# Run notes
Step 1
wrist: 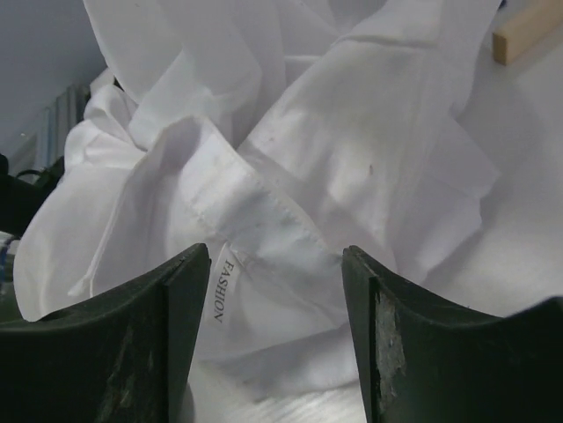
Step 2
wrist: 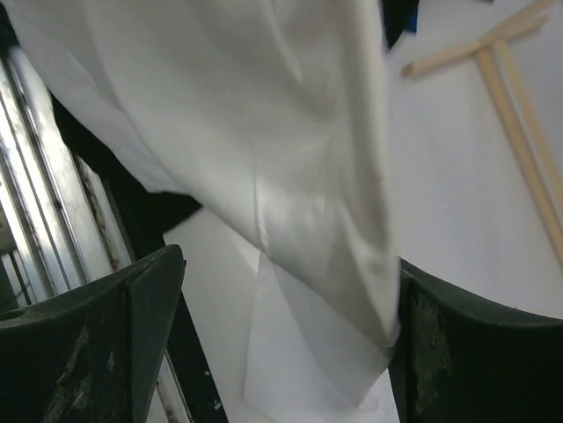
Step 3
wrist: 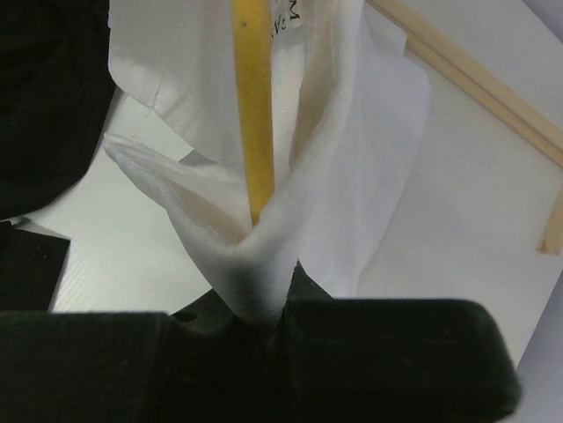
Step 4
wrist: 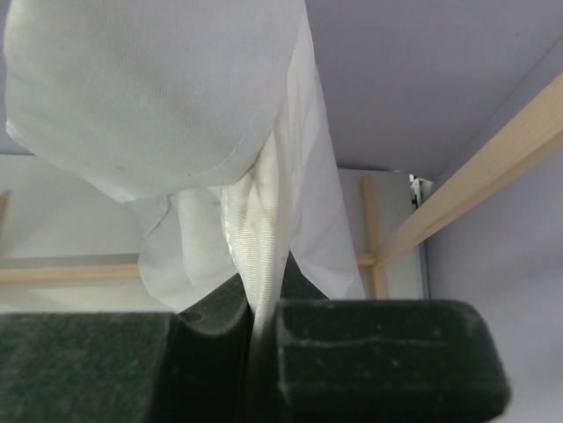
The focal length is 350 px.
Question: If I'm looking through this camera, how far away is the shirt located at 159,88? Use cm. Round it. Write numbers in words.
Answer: Eight centimetres

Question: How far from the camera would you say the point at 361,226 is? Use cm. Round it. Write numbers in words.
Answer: Fifty-four centimetres

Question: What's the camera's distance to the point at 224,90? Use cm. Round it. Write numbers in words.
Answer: Eight centimetres

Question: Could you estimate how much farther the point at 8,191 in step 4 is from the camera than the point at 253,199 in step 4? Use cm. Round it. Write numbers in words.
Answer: Forty-eight centimetres

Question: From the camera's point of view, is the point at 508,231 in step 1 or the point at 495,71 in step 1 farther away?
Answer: The point at 495,71 in step 1

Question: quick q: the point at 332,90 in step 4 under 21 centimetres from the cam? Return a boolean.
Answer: False

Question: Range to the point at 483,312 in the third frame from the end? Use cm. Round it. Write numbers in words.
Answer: Seven centimetres

